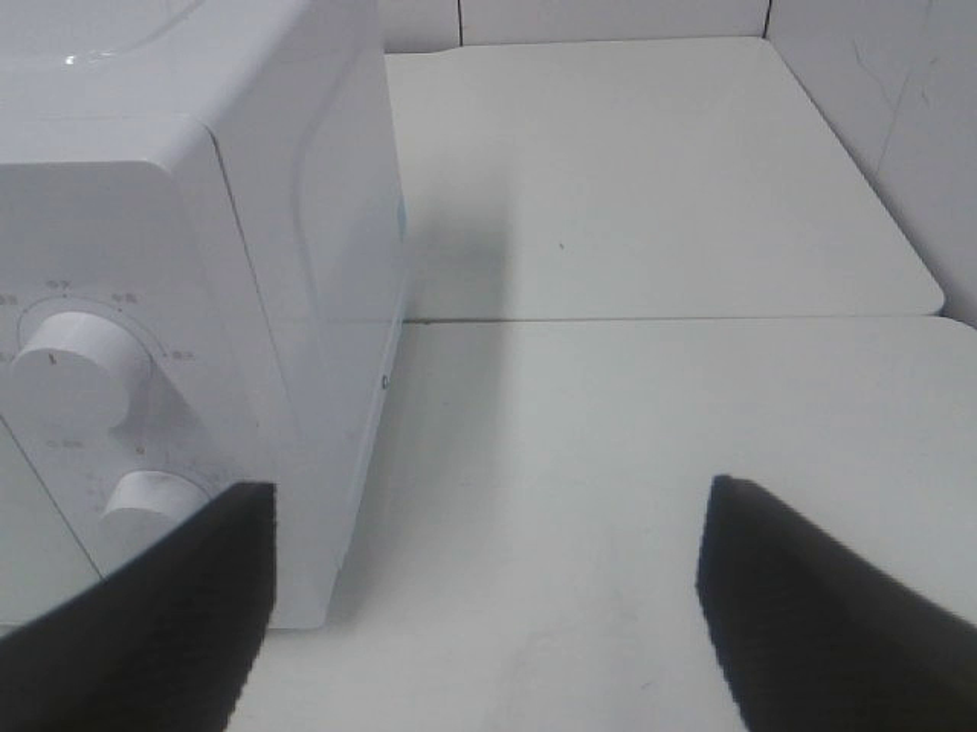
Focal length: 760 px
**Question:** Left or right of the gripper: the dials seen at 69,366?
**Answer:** That's left.

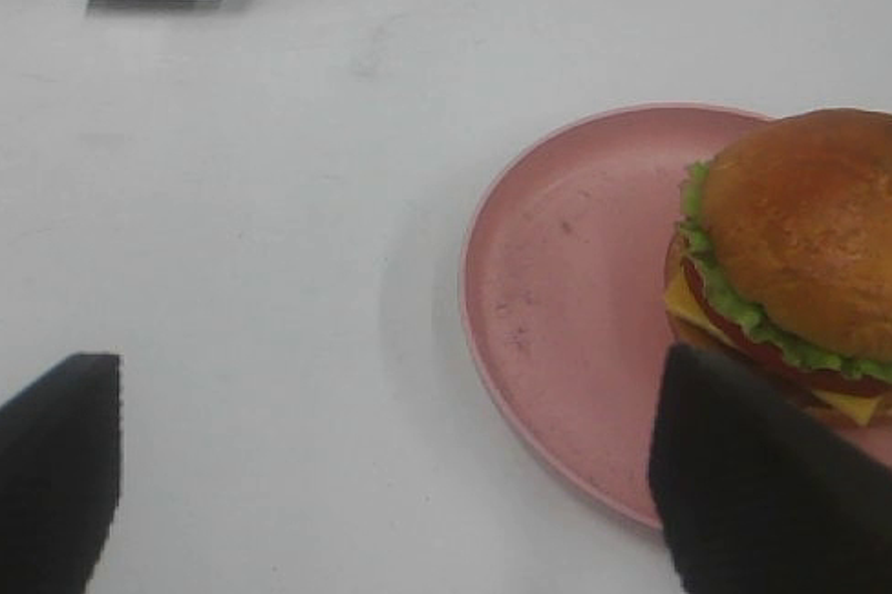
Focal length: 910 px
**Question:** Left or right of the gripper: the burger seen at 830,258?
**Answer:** That's right.

